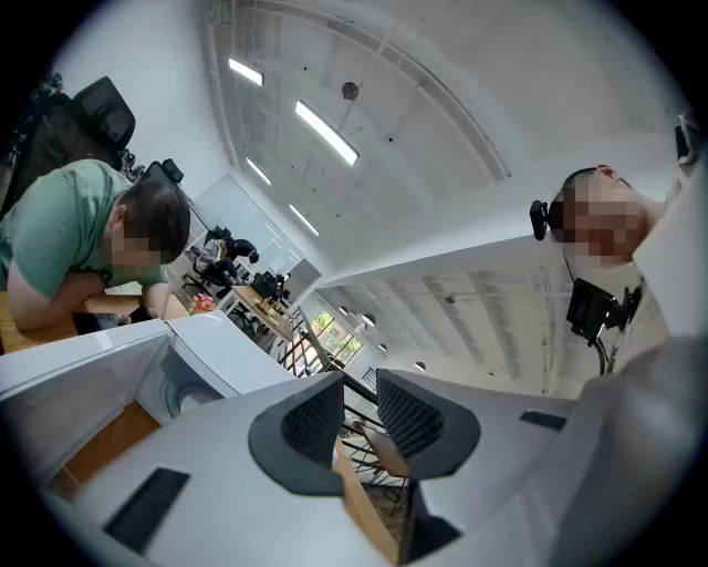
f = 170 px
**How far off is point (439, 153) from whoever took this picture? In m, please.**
1.722 meters

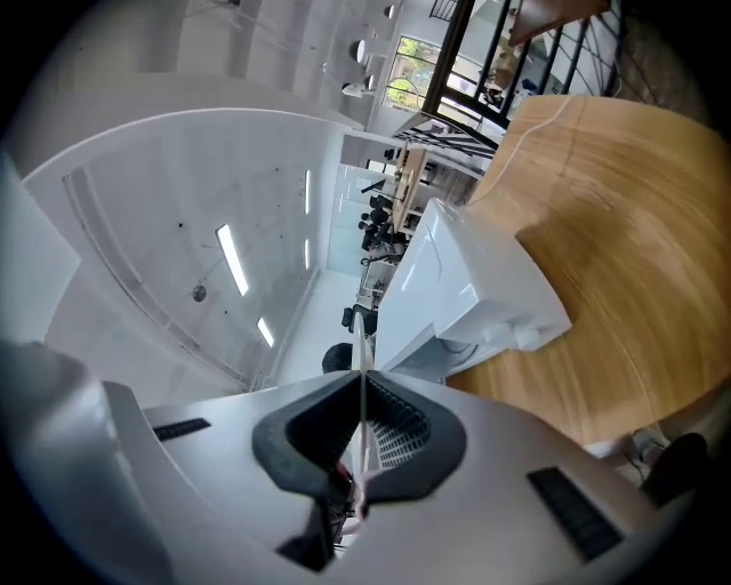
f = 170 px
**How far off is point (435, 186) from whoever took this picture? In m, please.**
2.895 meters

